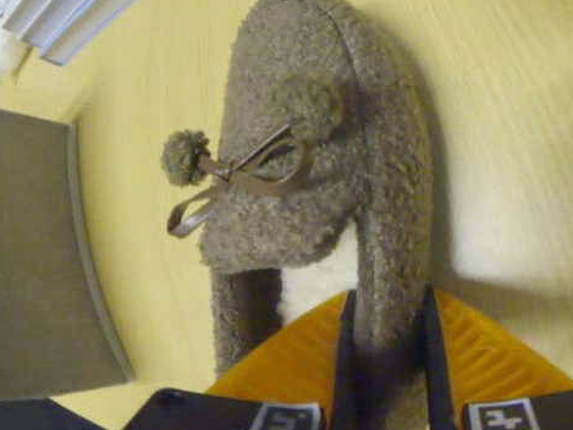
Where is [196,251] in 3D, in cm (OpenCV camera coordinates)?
(-5.9, 2.8, 25.6)

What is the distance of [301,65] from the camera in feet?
0.49

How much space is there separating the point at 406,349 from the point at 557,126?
0.12 m

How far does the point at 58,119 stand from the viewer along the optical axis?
1.247 ft

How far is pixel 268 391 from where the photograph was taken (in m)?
0.09

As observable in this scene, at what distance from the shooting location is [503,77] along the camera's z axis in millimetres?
151

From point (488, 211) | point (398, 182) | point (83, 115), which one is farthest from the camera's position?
point (83, 115)

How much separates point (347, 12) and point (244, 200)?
9.7 centimetres

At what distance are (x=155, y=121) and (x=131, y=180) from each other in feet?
0.18

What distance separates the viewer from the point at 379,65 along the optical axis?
137 millimetres

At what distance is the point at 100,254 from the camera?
321 mm

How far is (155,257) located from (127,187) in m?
0.07

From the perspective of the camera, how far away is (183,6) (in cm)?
27.6

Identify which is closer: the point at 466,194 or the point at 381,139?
the point at 381,139

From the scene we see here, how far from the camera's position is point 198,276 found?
0.840ft

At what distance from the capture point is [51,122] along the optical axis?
332mm

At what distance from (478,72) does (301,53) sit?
84 mm

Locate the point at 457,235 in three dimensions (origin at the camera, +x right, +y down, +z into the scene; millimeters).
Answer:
(74, 12, 165)

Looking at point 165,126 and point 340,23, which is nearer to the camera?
point 340,23

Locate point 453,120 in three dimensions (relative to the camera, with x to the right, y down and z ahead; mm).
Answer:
(75, -49, 165)

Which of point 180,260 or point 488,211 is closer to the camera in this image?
point 488,211

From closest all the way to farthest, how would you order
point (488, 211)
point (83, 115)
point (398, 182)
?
point (398, 182) → point (488, 211) → point (83, 115)

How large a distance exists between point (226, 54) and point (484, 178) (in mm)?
188
